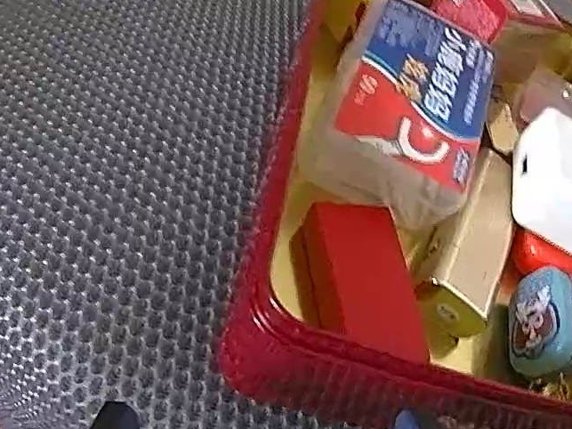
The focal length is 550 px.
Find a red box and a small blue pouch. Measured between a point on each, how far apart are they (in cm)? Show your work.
Red box: pixel (358, 279), depth ≈ 17.7 cm
Small blue pouch: pixel (549, 322), depth ≈ 18.1 cm
Difference across the image ≈ 7.5 cm
Depth difference = 18.1 − 17.7 = 0.4 cm
Distance = √(difference across the image² + depth difference²) = √(7.5² + 0.4²) = 7.5 cm
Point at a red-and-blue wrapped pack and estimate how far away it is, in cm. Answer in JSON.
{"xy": [409, 95], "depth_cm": 19.3}
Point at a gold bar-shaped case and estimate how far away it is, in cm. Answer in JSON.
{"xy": [471, 257], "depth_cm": 19.3}
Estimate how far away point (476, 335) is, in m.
0.202
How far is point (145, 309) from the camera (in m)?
0.182
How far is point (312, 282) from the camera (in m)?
0.188
